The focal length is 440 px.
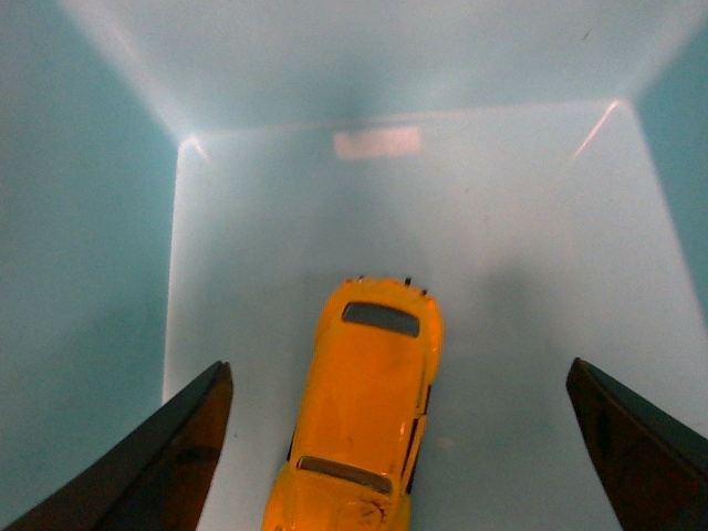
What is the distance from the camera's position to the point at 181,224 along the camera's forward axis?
194mm

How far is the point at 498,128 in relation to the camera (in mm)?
199

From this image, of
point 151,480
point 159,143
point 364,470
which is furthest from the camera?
point 159,143

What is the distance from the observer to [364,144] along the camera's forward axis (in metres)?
0.20

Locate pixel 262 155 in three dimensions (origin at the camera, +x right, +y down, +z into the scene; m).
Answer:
(-0.042, -0.053, 0.202)

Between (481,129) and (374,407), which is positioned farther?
(481,129)

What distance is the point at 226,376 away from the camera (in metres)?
0.10

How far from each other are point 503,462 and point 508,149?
13.0cm

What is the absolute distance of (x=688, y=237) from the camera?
17.6cm

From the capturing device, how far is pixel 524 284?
0.582ft

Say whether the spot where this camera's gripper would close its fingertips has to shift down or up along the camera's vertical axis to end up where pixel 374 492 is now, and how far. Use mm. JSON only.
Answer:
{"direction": "down", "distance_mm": 41}

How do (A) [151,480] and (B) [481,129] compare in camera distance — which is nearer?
(A) [151,480]

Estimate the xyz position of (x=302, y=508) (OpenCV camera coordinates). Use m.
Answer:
(-0.015, 0.068, 0.126)

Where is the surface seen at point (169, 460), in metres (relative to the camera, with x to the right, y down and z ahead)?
(-0.030, 0.031, 0.072)

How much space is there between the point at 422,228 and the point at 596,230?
7.3 cm

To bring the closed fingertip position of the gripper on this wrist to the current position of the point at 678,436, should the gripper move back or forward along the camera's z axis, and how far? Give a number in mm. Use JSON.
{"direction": "back", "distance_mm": 28}

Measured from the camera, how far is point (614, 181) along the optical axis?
19.1cm

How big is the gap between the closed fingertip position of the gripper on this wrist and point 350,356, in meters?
0.04

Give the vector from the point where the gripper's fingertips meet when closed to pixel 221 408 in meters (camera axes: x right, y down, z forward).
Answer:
(-0.037, 0.008, -0.008)

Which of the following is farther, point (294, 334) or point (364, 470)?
point (294, 334)

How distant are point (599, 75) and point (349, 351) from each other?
15.6cm

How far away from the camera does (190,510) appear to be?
3.22 inches

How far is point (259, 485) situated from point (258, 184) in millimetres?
123

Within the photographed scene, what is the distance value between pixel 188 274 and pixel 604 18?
18.7 cm

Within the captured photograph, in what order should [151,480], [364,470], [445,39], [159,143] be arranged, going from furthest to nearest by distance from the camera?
[159,143] > [445,39] > [364,470] > [151,480]

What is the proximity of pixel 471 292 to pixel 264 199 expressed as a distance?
9.7 centimetres

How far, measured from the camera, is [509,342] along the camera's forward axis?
171 millimetres
